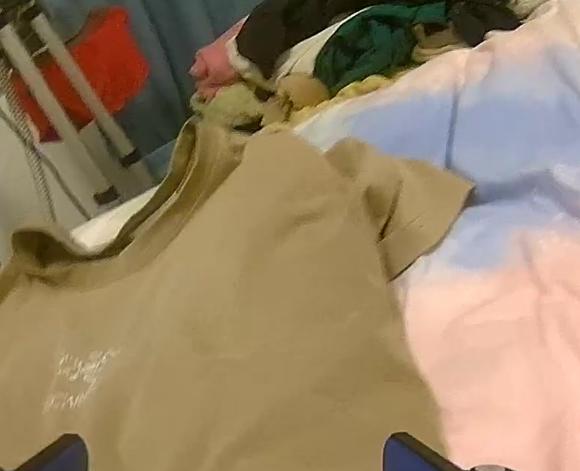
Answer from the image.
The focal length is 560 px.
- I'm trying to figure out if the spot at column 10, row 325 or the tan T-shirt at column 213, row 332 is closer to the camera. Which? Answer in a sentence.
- Pretty sure it's the tan T-shirt at column 213, row 332.
